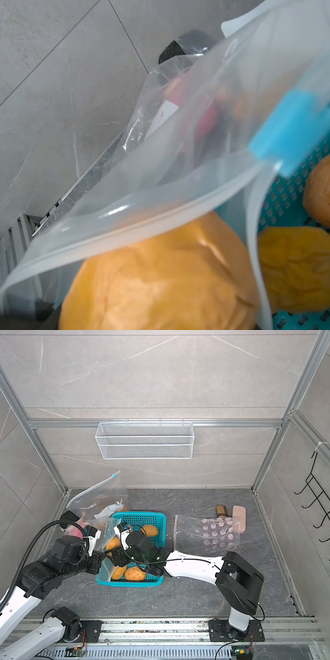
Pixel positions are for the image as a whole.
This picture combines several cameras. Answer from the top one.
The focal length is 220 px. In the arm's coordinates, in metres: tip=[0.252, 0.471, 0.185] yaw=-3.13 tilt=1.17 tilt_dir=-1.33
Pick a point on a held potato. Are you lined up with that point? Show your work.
Held potato: at (158, 307)
Spot straight below the gripper: (155, 306)
Error right in the image ≈ 0.018 m
Error up in the image ≈ -0.005 m
Image right, in the arm's axes = (cos(yaw), sin(yaw)) = (cos(-3.13), sin(-3.13)) = (-1.000, -0.012)
Image up, in the arm's axes = (-sin(yaw), cos(yaw)) = (0.012, -1.000)
Move = error right · image right + error up · image up = 0.018 · (-1.000, -0.012) + (-0.005) · (0.012, -1.000) = (-0.018, 0.005) m
Goal = tip + move = (0.252, 0.471) + (-0.018, 0.005) = (0.234, 0.476) m
Length of the move = √((-0.018)² + 0.005²) = 0.019 m
Lined up (within 0.02 m)? 0.019 < 0.02, so yes
